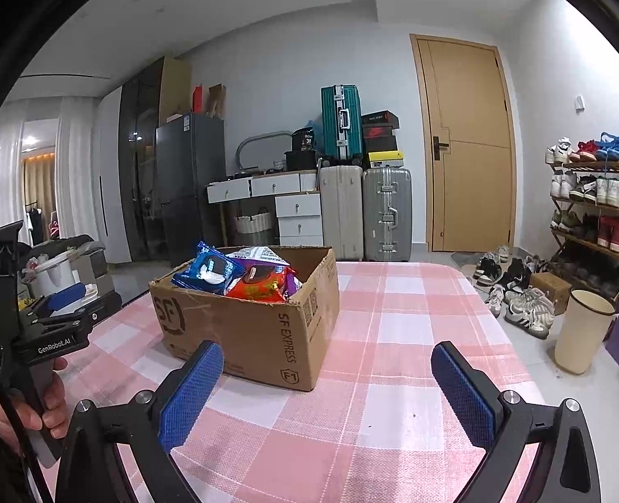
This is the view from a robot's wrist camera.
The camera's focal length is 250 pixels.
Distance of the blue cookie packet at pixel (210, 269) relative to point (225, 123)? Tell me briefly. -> roughly 2.559 m
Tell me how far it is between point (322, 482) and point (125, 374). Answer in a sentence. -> It comes to 0.275 m.
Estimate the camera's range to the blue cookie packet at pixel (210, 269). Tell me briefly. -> 0.251 m from the camera.
